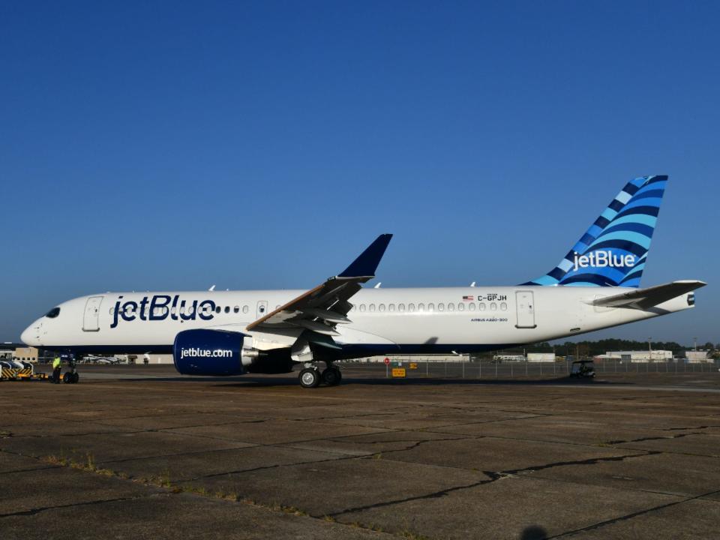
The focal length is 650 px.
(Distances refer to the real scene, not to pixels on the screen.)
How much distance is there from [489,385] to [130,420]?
50.4 ft

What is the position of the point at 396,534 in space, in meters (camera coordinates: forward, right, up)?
(4.65, 0.26, -1.88)

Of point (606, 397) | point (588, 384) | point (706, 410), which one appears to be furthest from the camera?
point (588, 384)

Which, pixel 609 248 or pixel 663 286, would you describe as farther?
pixel 609 248

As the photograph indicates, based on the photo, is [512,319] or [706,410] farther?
[512,319]

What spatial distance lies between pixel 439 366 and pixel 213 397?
50983mm

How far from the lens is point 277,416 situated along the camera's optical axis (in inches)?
497

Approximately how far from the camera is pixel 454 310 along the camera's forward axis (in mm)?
23438

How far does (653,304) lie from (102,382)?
69.0 feet

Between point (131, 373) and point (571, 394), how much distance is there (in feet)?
102

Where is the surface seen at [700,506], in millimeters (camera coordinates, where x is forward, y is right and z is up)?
(5461, 2845, -1975)

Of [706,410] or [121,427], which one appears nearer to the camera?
[121,427]

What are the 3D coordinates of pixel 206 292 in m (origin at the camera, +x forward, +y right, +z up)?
(25.89, -6.07, -0.91)

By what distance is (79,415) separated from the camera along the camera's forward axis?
41.6 ft

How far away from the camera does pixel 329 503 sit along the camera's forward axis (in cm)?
553

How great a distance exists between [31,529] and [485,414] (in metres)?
9.71

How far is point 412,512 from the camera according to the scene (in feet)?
17.2

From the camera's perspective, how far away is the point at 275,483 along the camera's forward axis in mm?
6340

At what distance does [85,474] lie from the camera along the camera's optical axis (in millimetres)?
6762

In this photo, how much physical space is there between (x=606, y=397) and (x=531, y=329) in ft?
17.5

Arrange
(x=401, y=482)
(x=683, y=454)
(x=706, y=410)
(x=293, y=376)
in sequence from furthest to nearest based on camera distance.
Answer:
(x=293, y=376)
(x=706, y=410)
(x=683, y=454)
(x=401, y=482)

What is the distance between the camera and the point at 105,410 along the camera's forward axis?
13.6 m

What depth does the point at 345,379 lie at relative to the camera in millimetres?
29406
